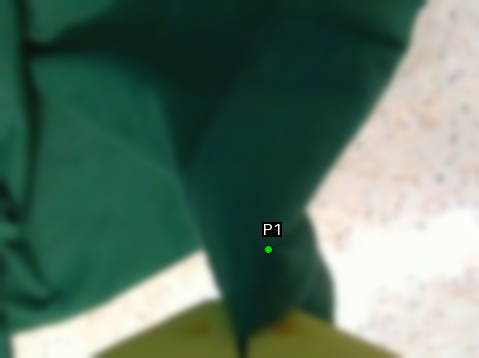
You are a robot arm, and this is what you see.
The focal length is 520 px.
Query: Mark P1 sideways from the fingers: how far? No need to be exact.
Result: Right by 4 millimetres.
